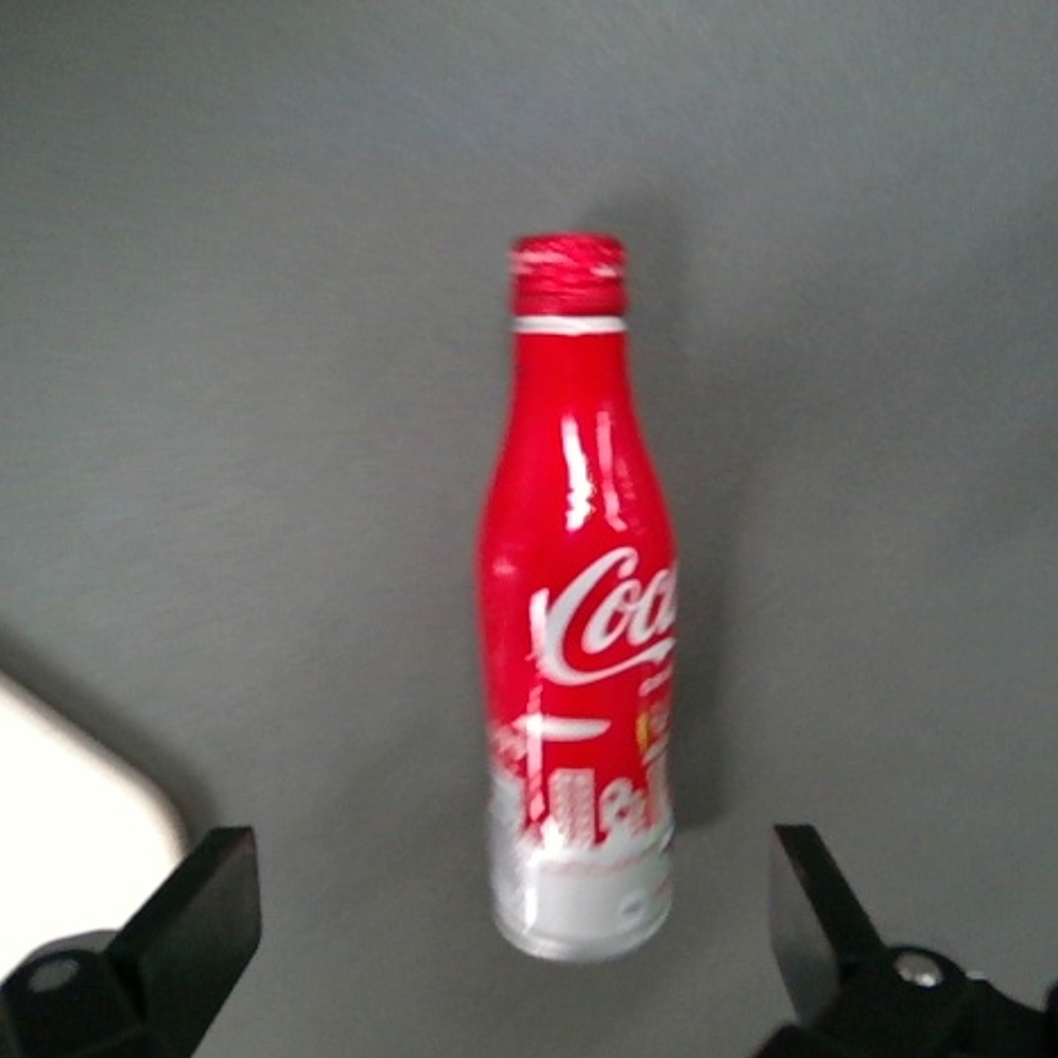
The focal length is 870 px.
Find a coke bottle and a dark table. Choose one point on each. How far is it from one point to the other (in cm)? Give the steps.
Coke bottle: pixel (582, 611), depth ≈ 18.7 cm
Dark table: pixel (1002, 451), depth ≈ 23.7 cm
Offset in the image plane ≈ 12.3 cm
Depth offset = 23.7 - 18.7 = 5.0 cm
Total distance = sqrt(offset in the image plane^2 + depth offset^2) = sqrt(12.3^2 + 5.0^2) = 13.3 cm
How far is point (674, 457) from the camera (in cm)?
24.1
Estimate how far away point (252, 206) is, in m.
0.228
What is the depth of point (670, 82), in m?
0.215
